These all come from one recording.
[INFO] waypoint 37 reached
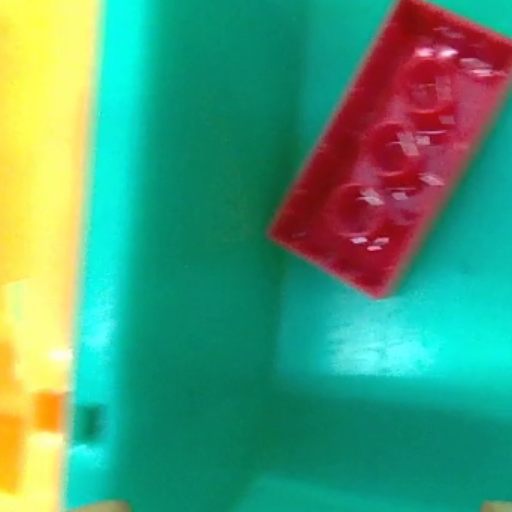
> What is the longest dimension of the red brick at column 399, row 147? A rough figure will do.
about 6 cm
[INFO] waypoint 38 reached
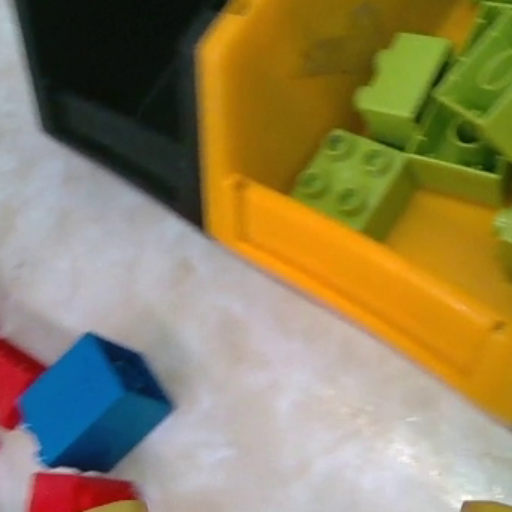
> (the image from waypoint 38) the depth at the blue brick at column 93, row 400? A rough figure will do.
about 20 cm
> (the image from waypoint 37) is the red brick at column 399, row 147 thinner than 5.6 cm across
yep
